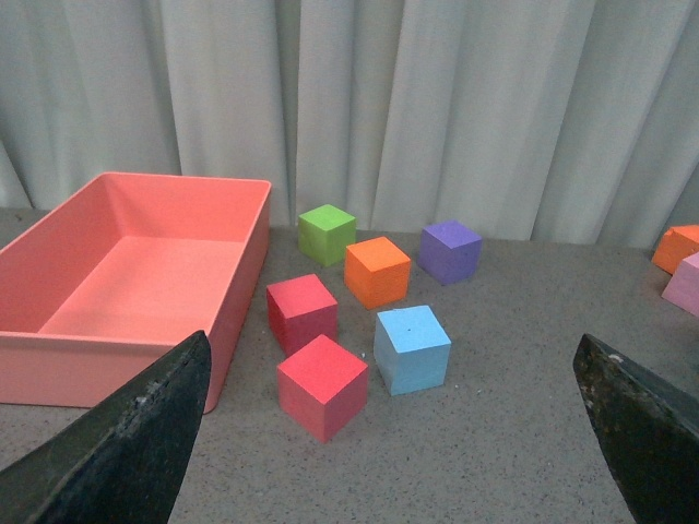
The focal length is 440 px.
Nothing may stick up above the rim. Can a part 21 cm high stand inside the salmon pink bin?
No.
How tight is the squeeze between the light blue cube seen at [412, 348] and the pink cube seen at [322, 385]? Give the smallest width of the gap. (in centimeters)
3
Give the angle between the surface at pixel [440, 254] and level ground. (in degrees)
88
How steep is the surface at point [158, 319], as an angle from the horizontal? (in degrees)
1
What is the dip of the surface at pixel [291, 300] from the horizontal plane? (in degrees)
2
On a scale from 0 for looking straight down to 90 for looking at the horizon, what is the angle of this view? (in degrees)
57
